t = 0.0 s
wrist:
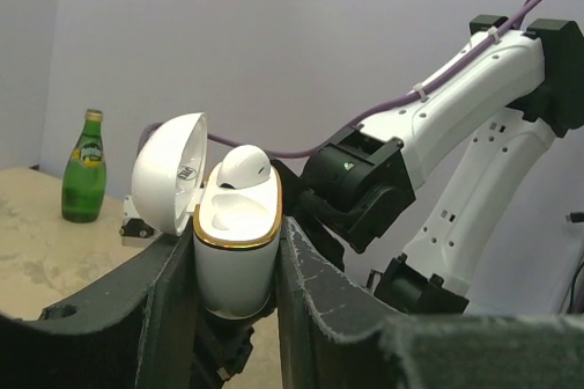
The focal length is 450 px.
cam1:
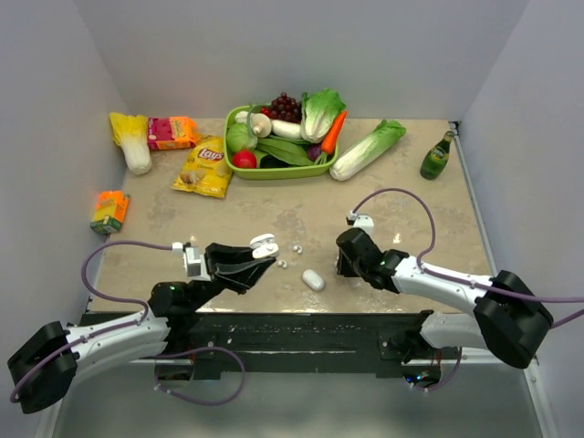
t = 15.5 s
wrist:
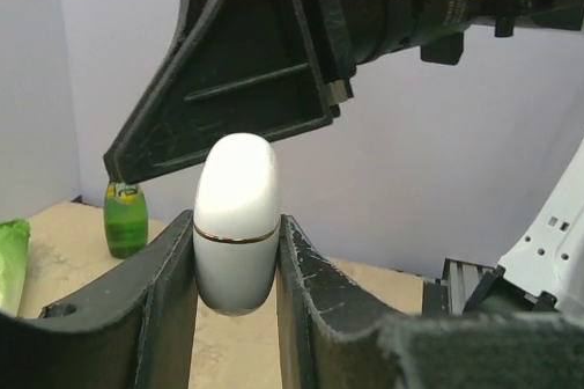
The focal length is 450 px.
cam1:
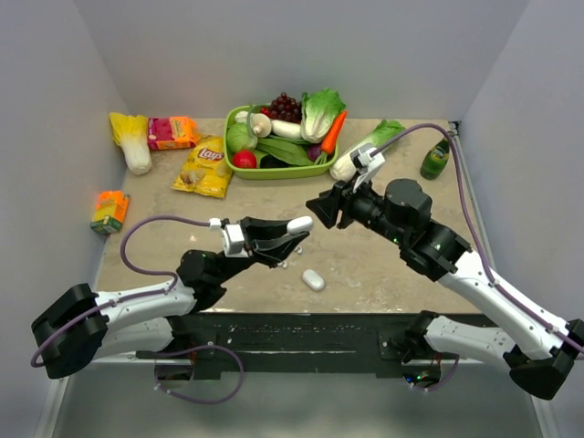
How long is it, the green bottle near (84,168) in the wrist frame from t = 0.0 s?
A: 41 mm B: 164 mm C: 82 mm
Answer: B
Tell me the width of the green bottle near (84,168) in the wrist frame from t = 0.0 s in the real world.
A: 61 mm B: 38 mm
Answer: A
